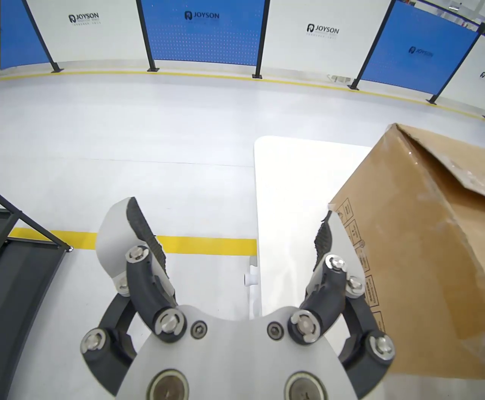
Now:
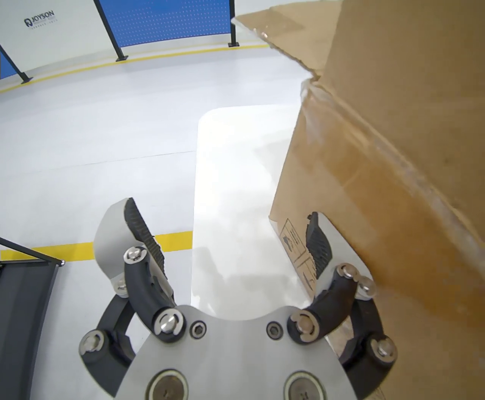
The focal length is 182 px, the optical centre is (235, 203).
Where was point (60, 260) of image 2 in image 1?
[69, 246]
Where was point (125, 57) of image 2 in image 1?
[157, 69]
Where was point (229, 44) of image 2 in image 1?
[253, 76]
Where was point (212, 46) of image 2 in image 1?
[237, 74]
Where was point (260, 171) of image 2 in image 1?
[304, 189]
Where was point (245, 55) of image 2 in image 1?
[267, 88]
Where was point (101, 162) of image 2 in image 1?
[123, 160]
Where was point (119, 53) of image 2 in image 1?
[151, 64]
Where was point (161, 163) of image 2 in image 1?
[179, 171]
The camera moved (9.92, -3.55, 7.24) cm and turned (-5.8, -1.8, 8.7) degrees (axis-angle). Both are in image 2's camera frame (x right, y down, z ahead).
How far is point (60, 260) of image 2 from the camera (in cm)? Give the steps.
In image 1: (69, 246)
Lens distortion: too large to triangulate
Depth ≈ 85.9 cm
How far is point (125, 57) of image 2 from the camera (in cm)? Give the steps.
In image 1: (157, 69)
Lens distortion: too large to triangulate
Depth ≈ 211.7 cm
